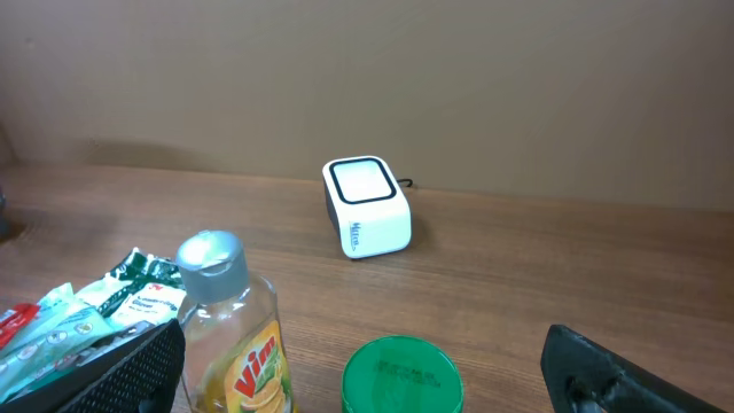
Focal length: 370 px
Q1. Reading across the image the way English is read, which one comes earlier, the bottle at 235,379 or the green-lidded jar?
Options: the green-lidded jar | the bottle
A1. the bottle

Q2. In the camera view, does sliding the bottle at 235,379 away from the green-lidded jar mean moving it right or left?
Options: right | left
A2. left

